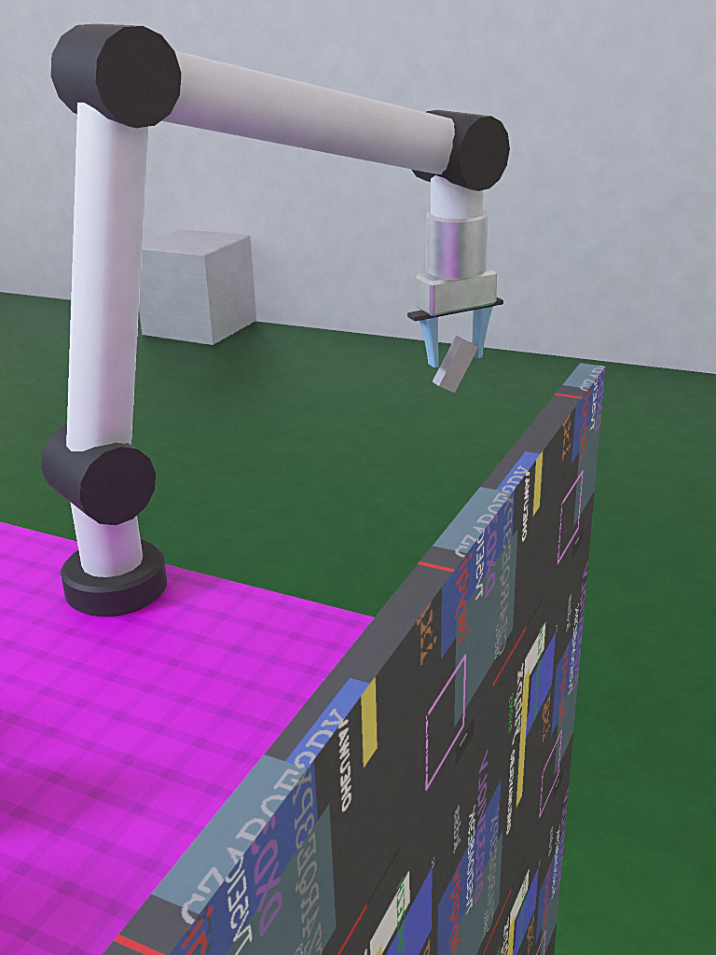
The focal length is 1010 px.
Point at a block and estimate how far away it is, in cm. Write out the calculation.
Location: (455, 364)
Endpoints: (443, 387), (467, 340)
Apparent size = √((467 − 443)² + (387 − 340)²) = 53 px
Actual size ≈ 6.4 cm
Depth = focal length × actual size / apparent size = 1010 × 6.4 / 53 = 122.0 cm
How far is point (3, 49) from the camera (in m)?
3.858
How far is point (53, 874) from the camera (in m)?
0.719
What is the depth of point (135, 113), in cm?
84.5
